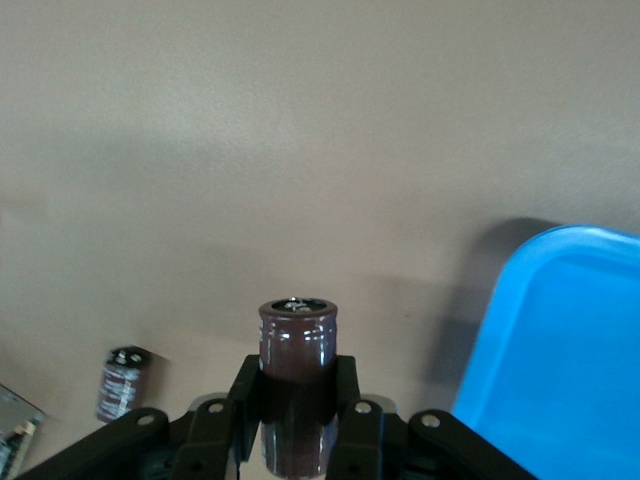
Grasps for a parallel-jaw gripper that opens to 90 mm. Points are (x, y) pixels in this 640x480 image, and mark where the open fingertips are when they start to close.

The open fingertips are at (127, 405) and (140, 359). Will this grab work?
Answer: No

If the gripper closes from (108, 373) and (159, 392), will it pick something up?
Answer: Yes

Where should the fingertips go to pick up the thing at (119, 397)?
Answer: [[93, 367], [176, 385]]

